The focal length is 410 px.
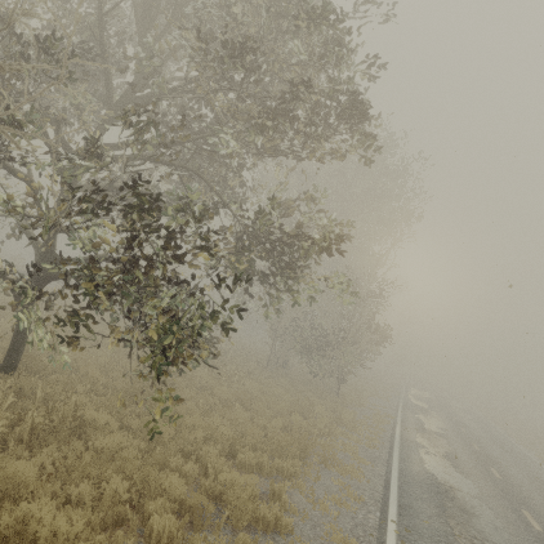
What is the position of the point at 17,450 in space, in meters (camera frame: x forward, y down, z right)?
(6.52, 2.70, -3.95)

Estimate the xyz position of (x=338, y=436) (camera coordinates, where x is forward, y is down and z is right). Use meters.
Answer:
(15.56, 5.68, 2.28)

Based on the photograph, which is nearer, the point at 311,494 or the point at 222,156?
the point at 311,494

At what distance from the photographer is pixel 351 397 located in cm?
2322

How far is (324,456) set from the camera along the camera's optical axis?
40.4ft

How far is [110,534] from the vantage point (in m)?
6.25

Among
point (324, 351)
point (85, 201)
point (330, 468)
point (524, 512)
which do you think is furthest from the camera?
point (324, 351)

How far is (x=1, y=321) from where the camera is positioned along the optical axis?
14.7 m

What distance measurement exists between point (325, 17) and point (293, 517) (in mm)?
9704

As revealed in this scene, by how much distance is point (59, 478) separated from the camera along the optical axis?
277 inches

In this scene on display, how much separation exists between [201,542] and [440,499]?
7.84m

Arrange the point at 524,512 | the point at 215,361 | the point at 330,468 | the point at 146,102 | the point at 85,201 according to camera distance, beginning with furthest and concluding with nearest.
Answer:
the point at 215,361 > the point at 524,512 > the point at 330,468 > the point at 146,102 > the point at 85,201

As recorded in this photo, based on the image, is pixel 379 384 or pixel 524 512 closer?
pixel 524 512

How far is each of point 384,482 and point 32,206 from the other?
450 inches

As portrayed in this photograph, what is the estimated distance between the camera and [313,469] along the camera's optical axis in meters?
11.6

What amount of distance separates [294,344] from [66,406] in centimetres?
1615

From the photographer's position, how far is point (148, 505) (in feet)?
21.5

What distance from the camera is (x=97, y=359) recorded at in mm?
14237

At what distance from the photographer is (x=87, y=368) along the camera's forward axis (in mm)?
12438

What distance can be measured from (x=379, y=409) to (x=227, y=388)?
1333 cm

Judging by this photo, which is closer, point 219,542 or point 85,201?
point 85,201
